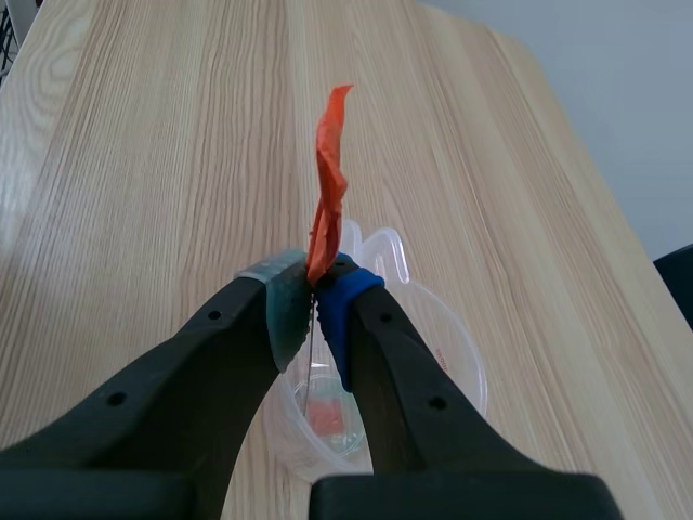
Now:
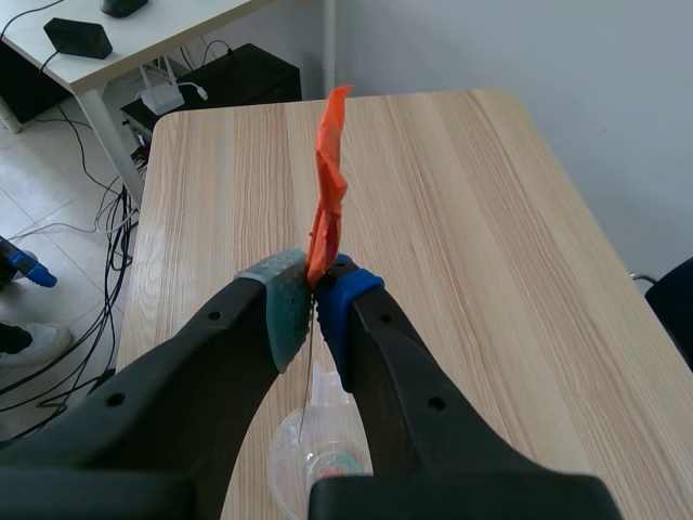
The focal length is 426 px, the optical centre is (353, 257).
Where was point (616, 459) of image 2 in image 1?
[652, 433]
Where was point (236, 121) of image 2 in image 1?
out of view
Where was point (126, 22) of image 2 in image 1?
out of view
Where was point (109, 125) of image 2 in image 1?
out of view
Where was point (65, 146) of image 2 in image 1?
out of view
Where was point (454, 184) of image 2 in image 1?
[474, 106]
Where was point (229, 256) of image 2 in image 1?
[190, 87]
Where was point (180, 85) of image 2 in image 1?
out of view
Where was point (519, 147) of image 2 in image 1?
[536, 96]
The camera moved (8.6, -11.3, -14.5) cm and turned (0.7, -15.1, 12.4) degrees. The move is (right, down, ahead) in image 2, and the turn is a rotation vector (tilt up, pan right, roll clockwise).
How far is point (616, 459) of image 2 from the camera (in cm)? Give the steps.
Same point in image 1: (652, 433)
Lens distortion: small
Without the rotation = (652, 433) rotated by (-0.7, 15.1, -12.4) degrees = (912, 388)
Disparity in x = 912 − 616 = 296 px
Pixels from centre = 912 − 353 = 559 px
Depth = (focal length × move right − pixels from centre × move ahead) ÷ disparity = (426 × 8.6 − 559 × (-14.5)) ÷ 296 = (3663.6 − (-8105.5)) ÷ 296 = 11769.1 ÷ 296 = 39.8 cm
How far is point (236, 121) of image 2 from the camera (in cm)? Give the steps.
Same point in image 1: out of view, so can't triangulate
Depth by eye ≈ 66.9 cm
